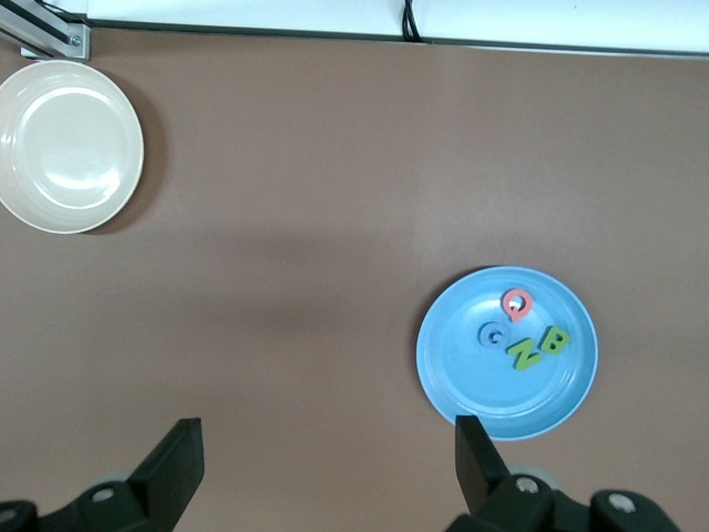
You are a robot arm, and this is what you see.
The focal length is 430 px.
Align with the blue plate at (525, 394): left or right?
Right, I think.
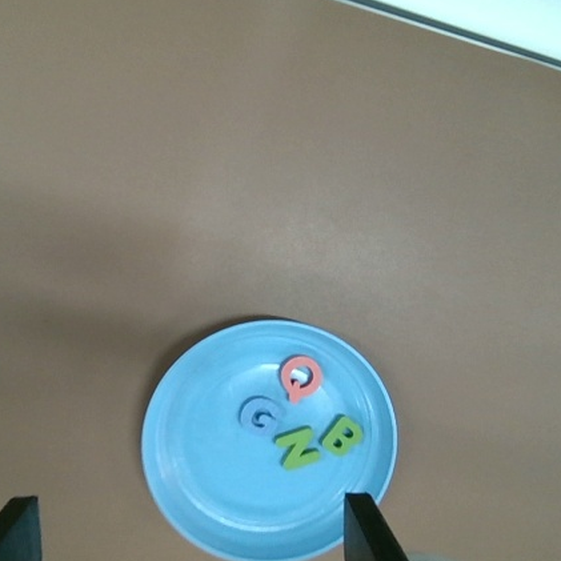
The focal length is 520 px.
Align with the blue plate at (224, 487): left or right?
Right, I think.
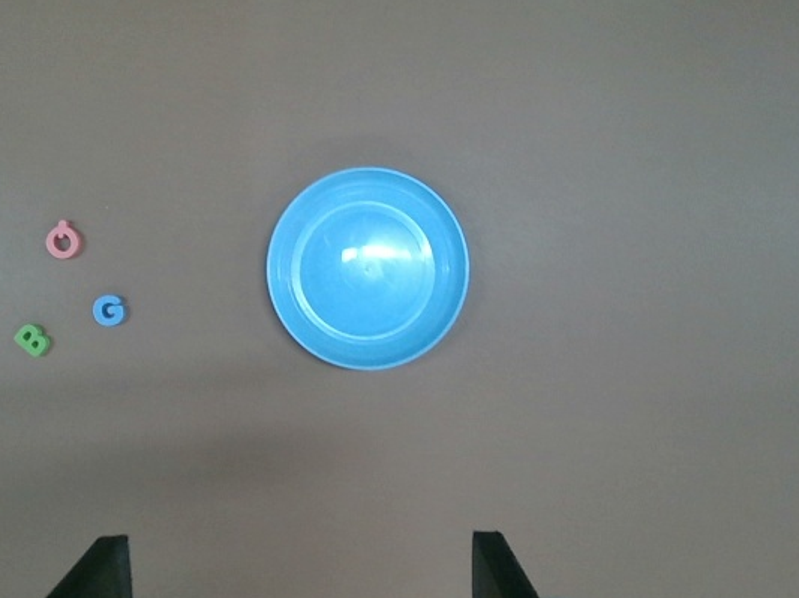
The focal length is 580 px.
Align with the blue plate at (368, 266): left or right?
Right, I think.
